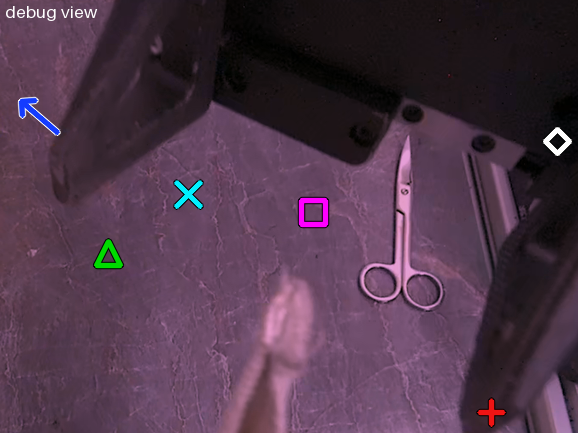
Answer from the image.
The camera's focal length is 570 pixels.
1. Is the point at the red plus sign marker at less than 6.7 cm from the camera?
no
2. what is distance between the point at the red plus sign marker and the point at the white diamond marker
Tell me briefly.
Roughly 6.2 cm in a straight line.
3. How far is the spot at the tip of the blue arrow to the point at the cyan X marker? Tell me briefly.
approx 14.1 cm
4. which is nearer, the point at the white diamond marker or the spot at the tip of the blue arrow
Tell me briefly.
I'd say the point at the white diamond marker.
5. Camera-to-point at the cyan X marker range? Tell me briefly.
Around 37.3 cm.
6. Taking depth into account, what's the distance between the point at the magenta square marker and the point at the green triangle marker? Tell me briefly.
About 13.1 cm.
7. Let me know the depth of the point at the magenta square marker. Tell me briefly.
38.5 cm, roughly.
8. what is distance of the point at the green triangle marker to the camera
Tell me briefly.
Estimated at 34.1 cm.
